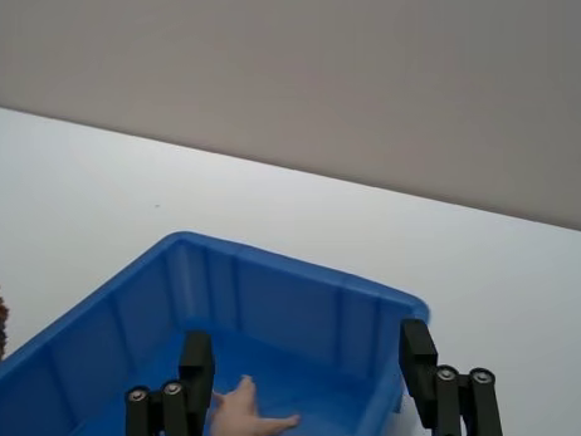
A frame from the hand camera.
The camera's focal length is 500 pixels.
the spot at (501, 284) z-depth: 15.6 in
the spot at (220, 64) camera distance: 22.1 in
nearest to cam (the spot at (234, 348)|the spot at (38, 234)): The spot at (234, 348)
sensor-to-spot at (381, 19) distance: 18.0 in
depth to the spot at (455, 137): 18.9 in
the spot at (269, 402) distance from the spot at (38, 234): 11.9 in
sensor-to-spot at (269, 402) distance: 11.9 in
